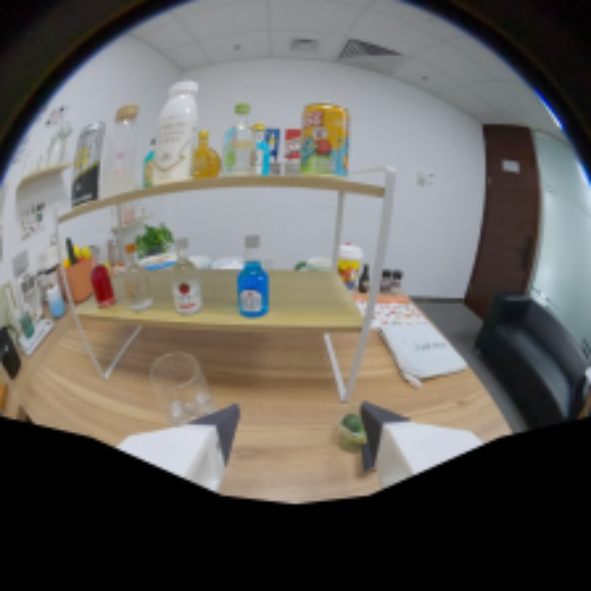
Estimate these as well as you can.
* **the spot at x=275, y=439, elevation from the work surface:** 0.0 cm
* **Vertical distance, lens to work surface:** 31.5 cm
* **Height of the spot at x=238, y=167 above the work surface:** 34.0 cm
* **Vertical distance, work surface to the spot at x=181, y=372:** 10.4 cm
